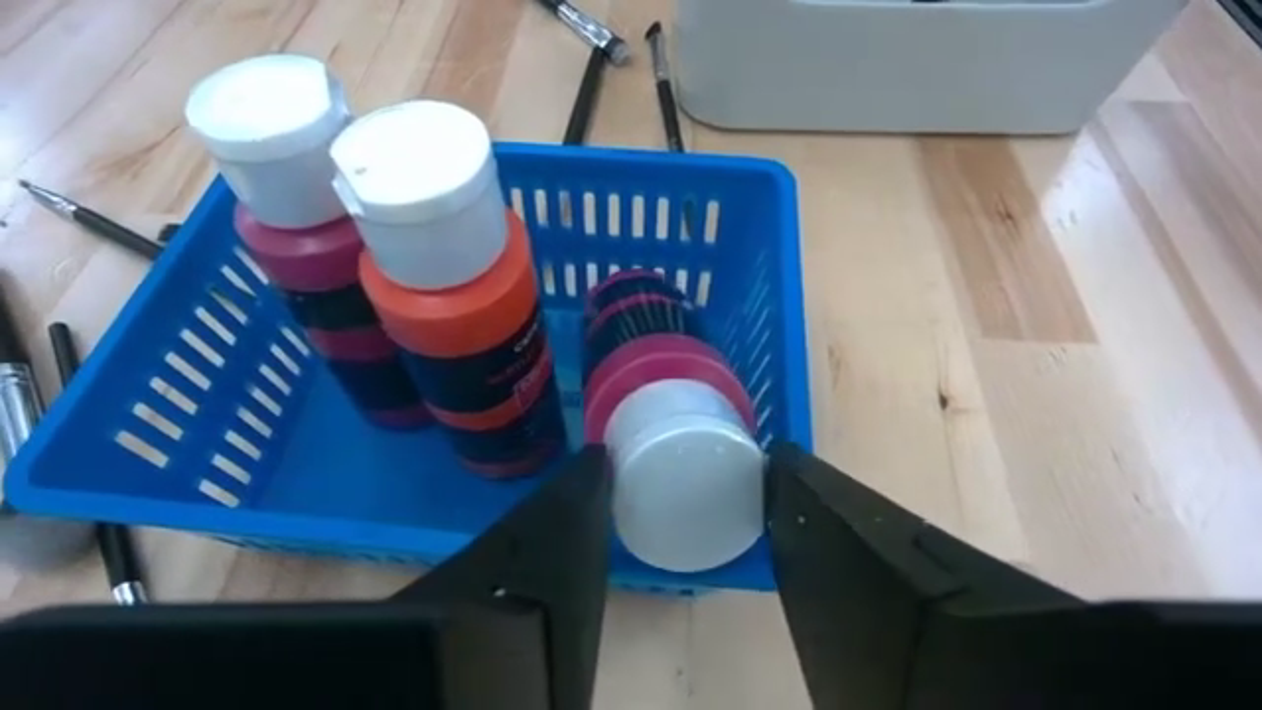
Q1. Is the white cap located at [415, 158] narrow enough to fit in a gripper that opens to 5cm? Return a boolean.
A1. true

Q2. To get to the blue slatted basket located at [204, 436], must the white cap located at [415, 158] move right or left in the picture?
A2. left

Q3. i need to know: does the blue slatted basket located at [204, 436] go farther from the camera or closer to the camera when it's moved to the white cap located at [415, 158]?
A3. closer

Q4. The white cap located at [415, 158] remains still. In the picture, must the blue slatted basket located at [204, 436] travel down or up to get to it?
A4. up

